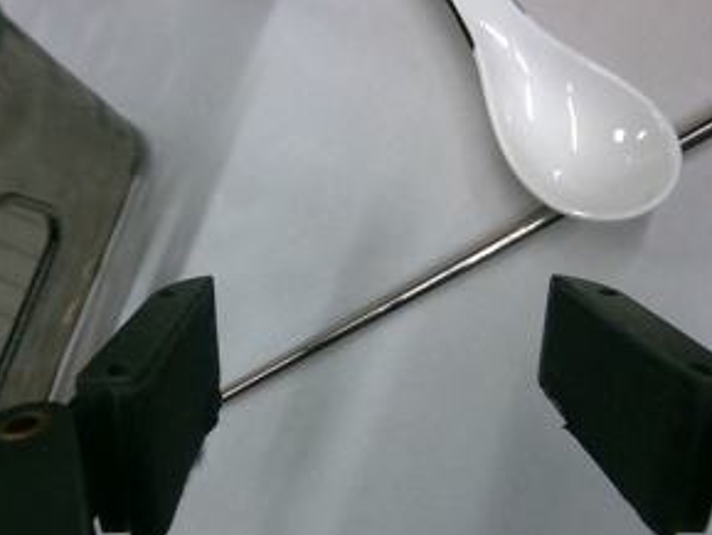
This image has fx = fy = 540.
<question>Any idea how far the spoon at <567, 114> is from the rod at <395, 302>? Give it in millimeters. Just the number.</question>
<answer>78</answer>
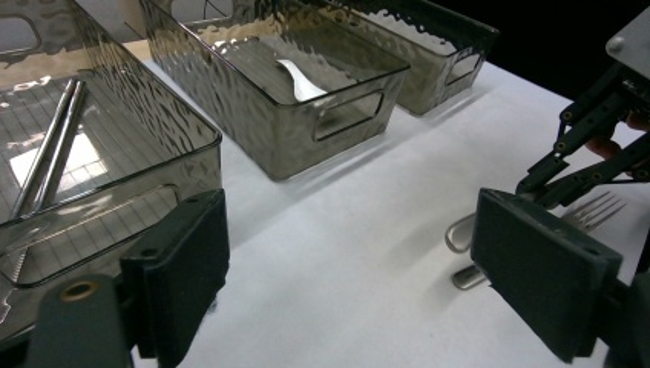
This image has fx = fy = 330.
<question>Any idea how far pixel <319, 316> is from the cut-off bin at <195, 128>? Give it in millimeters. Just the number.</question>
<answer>146</answer>
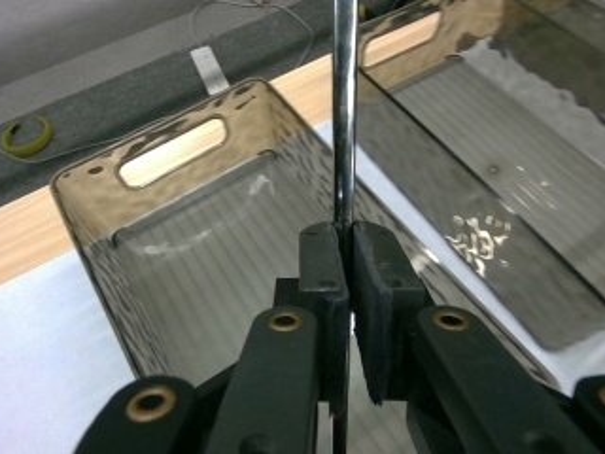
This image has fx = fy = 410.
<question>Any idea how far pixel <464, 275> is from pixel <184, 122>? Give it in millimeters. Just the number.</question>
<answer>219</answer>
